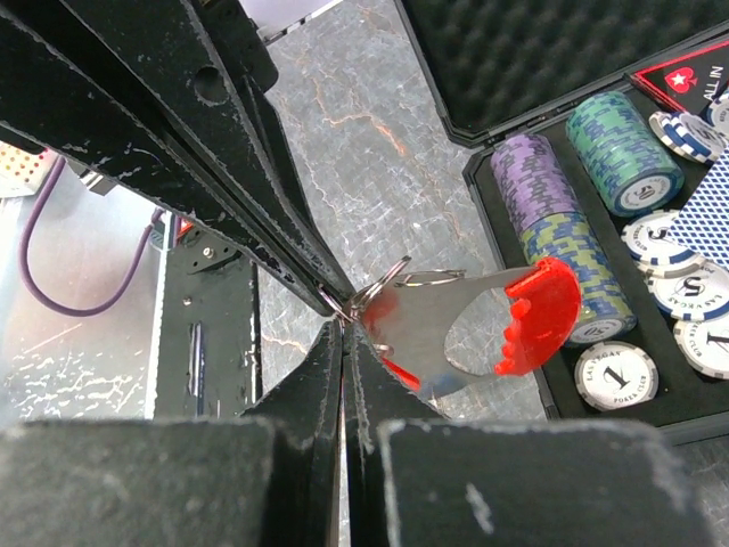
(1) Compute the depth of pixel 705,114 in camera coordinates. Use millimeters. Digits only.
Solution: 292
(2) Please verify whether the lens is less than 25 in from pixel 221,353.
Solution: Yep
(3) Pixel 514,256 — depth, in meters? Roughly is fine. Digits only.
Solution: 0.30
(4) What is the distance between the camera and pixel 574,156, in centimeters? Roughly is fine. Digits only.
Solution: 31
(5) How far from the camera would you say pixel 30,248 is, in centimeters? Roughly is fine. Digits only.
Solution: 71
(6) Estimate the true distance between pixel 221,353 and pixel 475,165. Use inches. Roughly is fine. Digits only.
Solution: 11
